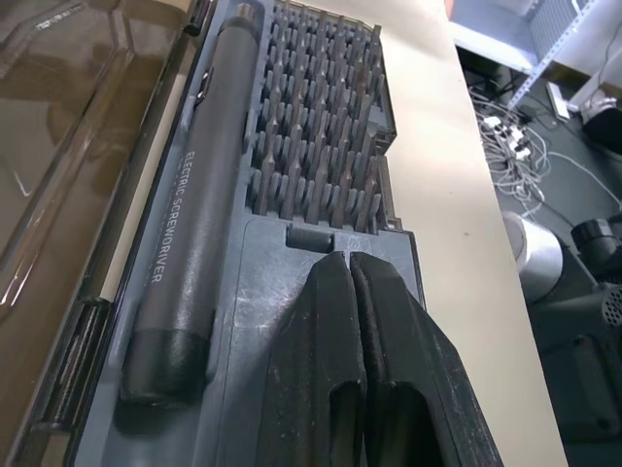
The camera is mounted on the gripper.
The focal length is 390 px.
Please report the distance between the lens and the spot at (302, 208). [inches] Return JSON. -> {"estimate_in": 4.5}
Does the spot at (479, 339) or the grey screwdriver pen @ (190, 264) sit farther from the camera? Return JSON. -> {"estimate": "spot at (479, 339)"}
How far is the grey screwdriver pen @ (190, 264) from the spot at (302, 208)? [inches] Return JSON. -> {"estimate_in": 1.6}
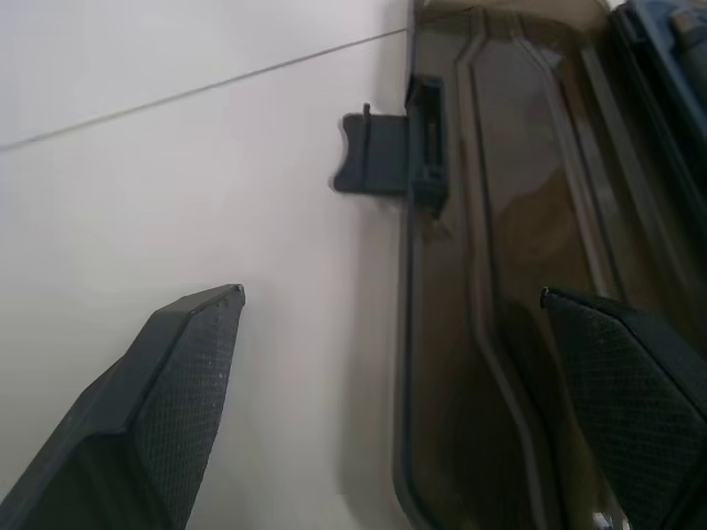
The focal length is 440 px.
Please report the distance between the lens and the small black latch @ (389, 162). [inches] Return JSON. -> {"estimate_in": 4.9}
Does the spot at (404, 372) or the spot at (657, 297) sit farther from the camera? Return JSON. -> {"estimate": "spot at (657, 297)"}
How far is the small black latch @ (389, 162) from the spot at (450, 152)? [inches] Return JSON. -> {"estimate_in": 0.8}
